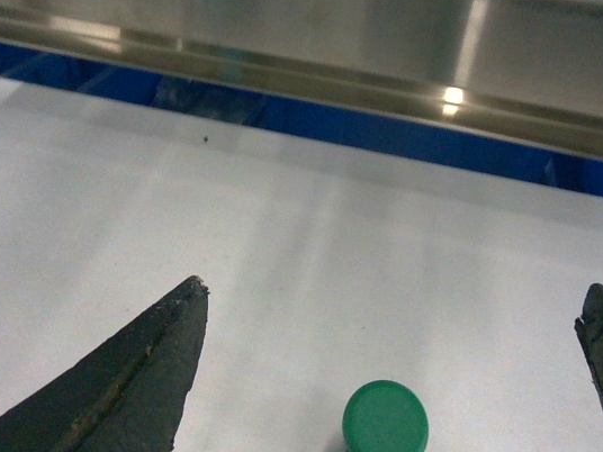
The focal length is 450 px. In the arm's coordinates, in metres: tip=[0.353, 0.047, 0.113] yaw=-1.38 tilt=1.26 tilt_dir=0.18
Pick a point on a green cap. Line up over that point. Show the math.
Green cap: pixel (385, 416)
Spot straight below the gripper: (359, 431)
Error right in the image: about 0.012 m
Error up in the image: about 0.007 m
Image right, in the arm's axes = (cos(yaw), sin(yaw)) = (cos(-1.38), sin(-1.38)) = (0.190, -0.982)
Image up, in the arm's axes = (-sin(yaw), cos(yaw)) = (0.982, 0.190)
Move = error right * image right + error up * image up = 0.012 * (0.190, -0.982) + 0.007 * (0.982, 0.190) = (0.009, -0.010) m
New position = tip + move = (0.353, 0.047) + (0.009, -0.010) = (0.362, 0.037) m
Length of the move = sqrt(0.009^2 + (-0.010)^2) = 0.013 m
Lined up to begin with (within 0.02 m)? 0.013 < 0.02, so yes
